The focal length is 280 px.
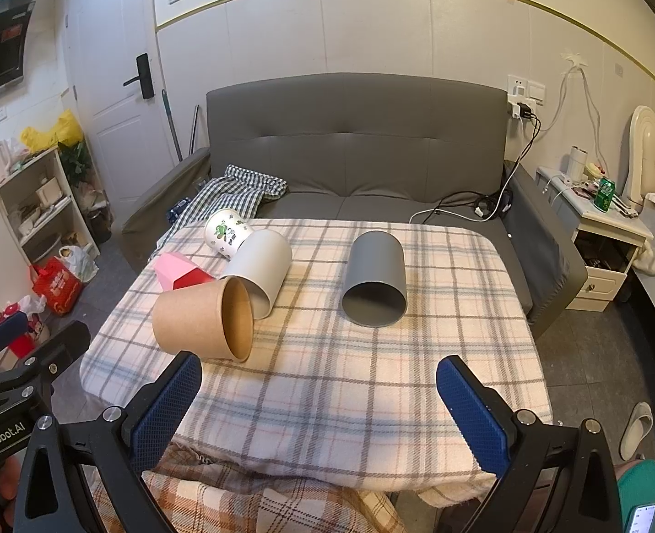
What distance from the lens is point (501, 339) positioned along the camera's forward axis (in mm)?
279

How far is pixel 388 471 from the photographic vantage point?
0.19 m

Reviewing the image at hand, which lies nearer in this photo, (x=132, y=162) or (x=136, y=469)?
(x=136, y=469)

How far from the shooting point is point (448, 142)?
2.727 feet

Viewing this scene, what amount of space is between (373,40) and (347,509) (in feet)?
3.82

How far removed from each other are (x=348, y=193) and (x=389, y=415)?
2.884 feet

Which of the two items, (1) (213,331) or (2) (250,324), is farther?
(2) (250,324)

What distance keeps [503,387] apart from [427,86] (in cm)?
89.8

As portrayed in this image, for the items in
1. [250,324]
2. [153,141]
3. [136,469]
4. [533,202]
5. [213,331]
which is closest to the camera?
[136,469]

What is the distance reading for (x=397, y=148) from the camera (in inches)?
34.94

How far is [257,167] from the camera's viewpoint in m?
1.04

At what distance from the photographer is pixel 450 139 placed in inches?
32.44

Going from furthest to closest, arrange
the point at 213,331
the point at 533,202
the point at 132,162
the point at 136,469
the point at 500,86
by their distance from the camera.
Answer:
the point at 132,162
the point at 500,86
the point at 533,202
the point at 213,331
the point at 136,469

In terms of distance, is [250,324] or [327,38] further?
[327,38]

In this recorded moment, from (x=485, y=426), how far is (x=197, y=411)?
0.863ft

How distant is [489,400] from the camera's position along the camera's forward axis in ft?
0.23

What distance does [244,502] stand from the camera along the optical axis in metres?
0.13

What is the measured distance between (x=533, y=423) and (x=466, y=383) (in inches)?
1.15

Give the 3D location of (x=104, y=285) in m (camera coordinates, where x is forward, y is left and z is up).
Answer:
(1.178, 1.206, -0.096)

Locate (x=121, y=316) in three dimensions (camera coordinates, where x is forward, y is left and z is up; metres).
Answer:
(0.333, 0.306, -0.072)

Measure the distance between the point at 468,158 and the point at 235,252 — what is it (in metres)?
0.85

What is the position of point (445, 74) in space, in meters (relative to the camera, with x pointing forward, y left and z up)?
(0.776, -0.425, 0.691)

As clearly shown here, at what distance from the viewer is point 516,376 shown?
239 mm
